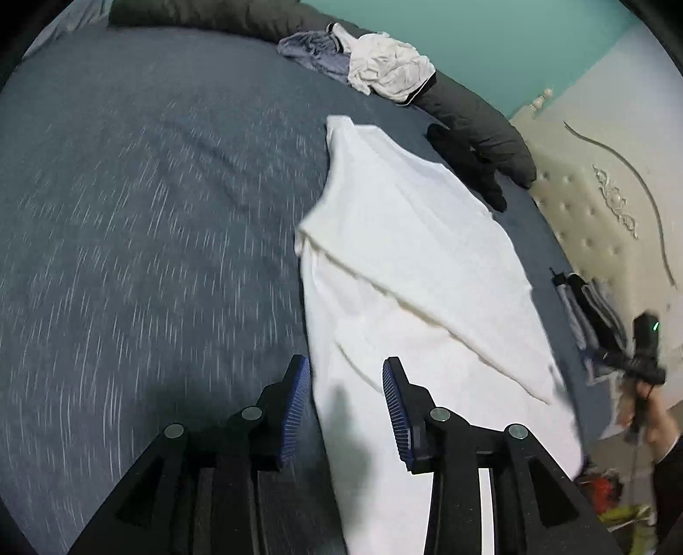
The spot at pixel 482,279 sits 338 millimeters from the camera.
Comparing the spot at pixel 366,307 with the spot at pixel 489,297, the nearer to the camera is the spot at pixel 366,307.
The spot at pixel 363,404 lies at a distance from the spot at pixel 328,289 of about 87 millimeters.
The range from the camera to the spot at pixel 363,404 is 167 millimeters.
Taking depth into account, the spot at pixel 542,381 and the spot at pixel 366,307 are 346 millimeters apart.
The spot at pixel 334,284 lies at a distance from the spot at pixel 489,297 of about 242 millimeters.
